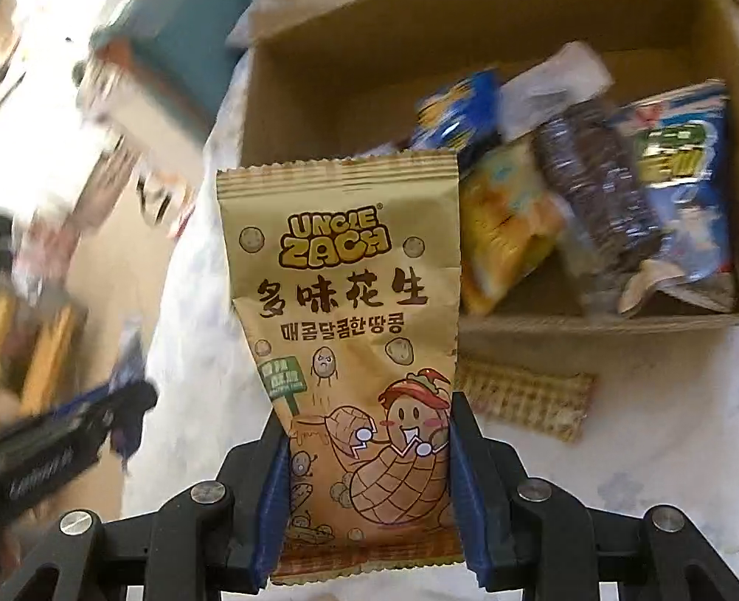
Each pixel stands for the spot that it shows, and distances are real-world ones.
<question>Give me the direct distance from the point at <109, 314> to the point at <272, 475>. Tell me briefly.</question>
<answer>They're about 166cm apart.</answer>
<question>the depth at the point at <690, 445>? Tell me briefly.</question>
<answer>17cm, roughly.</answer>
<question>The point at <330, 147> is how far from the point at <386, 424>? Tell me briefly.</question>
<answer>Just about 24cm.</answer>
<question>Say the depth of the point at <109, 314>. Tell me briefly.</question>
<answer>About 146cm.</answer>
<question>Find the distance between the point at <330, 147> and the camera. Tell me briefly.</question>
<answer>Somewhere near 30cm.</answer>
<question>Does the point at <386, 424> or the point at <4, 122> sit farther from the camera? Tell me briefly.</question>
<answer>Farther: the point at <4, 122></answer>
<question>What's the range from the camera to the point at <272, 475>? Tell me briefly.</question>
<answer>Roughly 8cm from the viewpoint.</answer>
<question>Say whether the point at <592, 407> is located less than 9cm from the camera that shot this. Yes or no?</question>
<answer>no</answer>
